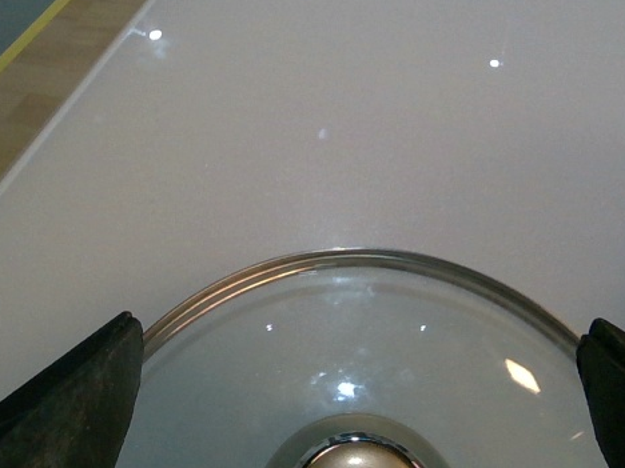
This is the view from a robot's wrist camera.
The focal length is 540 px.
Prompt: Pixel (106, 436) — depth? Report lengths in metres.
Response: 0.087 m

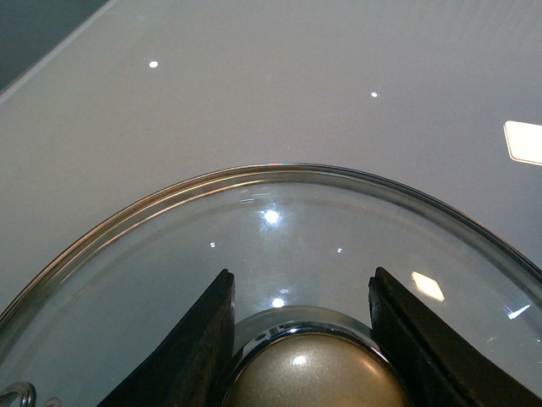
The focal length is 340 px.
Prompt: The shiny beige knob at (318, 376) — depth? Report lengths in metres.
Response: 0.071 m

